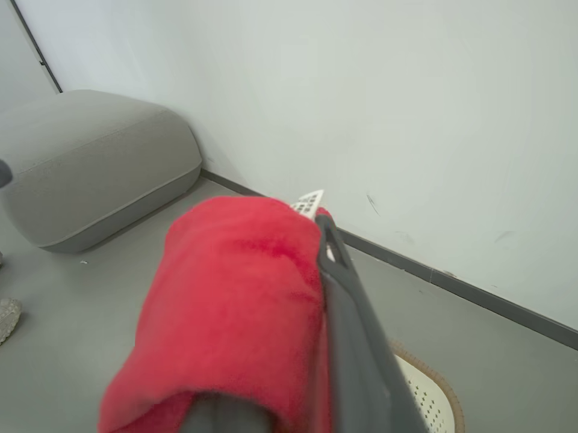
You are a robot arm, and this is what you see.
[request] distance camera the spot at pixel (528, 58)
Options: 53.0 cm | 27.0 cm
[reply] 27.0 cm
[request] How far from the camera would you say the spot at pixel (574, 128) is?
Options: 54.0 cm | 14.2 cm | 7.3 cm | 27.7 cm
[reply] 27.7 cm
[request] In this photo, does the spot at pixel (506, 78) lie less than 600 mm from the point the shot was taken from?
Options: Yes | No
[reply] Yes
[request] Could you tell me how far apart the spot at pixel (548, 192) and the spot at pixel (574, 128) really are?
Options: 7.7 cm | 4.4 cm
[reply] 7.7 cm
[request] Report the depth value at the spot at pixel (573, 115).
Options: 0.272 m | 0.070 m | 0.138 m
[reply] 0.272 m
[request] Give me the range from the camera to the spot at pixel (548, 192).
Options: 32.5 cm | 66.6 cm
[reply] 32.5 cm
